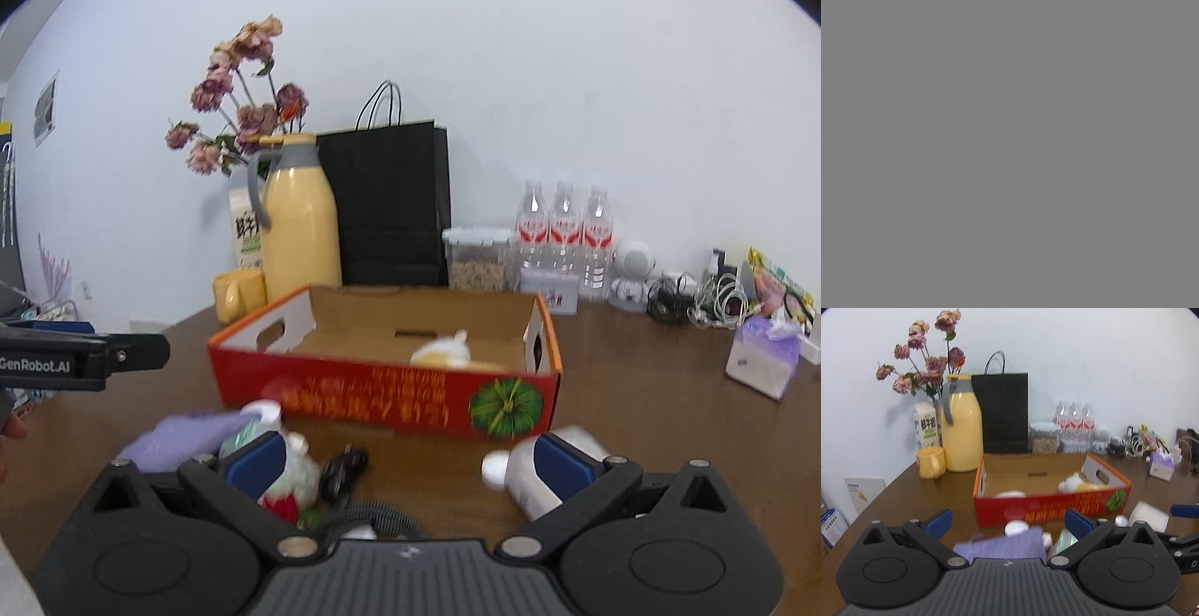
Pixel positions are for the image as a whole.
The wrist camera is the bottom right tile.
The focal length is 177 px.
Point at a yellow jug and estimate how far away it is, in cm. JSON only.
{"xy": [961, 433], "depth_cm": 52.0}
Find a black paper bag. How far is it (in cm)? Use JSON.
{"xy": [1003, 412], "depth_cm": 63.8}
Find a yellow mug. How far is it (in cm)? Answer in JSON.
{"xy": [931, 463], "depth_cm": 48.8}
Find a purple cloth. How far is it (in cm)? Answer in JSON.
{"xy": [1003, 545], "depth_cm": 23.9}
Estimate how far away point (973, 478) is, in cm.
51.7
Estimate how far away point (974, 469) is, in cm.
57.3
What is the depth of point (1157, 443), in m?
0.69
